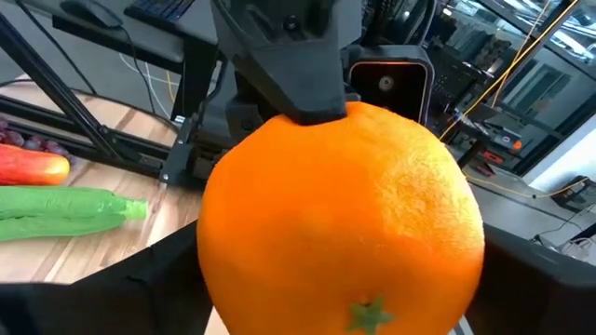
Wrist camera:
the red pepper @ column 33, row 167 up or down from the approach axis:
down
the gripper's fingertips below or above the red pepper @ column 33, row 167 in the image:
below
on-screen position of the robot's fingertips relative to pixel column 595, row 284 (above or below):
above
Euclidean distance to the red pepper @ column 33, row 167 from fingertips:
44.8 centimeters
